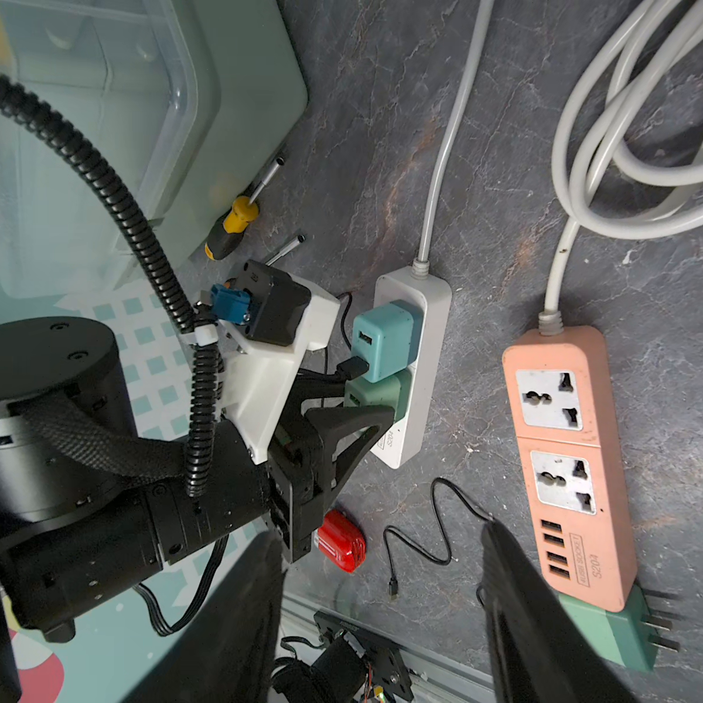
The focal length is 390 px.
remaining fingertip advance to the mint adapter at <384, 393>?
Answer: 17.9 centimetres.
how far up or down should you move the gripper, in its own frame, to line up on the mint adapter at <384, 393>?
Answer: Down 7.3 centimetres.
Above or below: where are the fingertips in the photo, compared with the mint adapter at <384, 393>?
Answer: Below.
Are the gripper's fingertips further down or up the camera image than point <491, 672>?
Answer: Up.
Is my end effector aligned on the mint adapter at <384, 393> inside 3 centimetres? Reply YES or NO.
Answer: NO.
